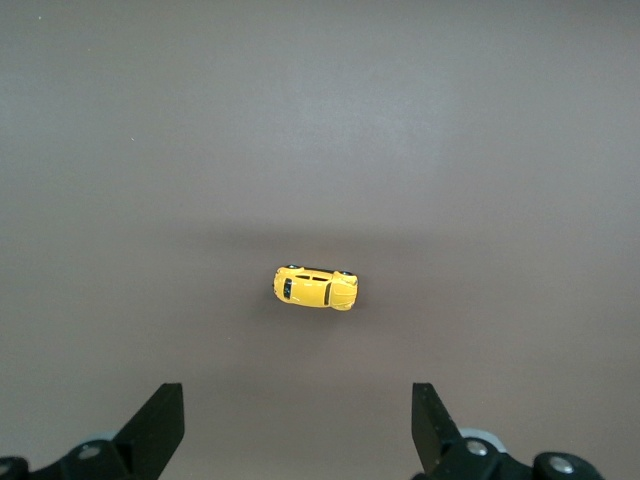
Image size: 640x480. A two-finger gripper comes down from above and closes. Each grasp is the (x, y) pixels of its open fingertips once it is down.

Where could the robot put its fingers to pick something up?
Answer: [[315, 253], [315, 316]]

